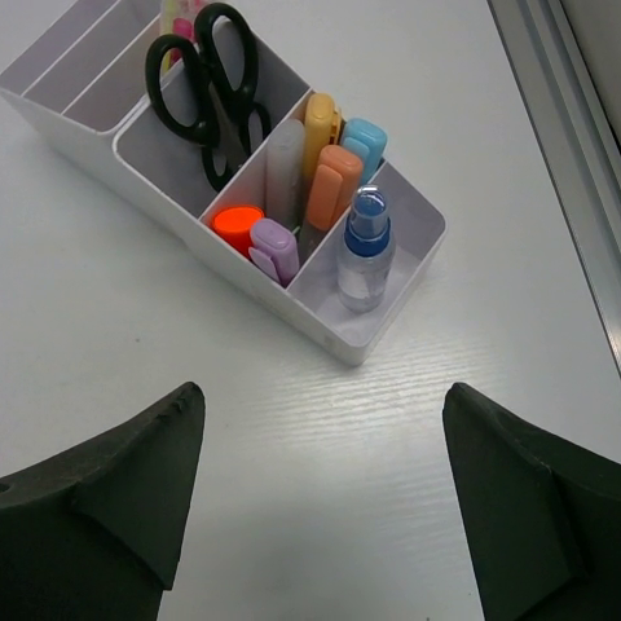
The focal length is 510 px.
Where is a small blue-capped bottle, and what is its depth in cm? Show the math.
Location: (368, 245)
Opposite edges: (341, 243), (392, 256)
Apparent span = √((392 − 341)² + (256 − 243)²) = 53 px
Physical span ≈ 2.7 cm
Distance from the camera = focal length × physical span / apparent span = 510 × 2.7 / 53 = 26.0 cm
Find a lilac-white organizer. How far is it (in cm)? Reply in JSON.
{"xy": [104, 32], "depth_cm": 30.5}
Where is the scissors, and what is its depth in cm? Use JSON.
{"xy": [227, 109], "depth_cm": 26.3}
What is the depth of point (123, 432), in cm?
10.2
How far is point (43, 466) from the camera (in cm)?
8.6
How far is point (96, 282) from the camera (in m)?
0.354
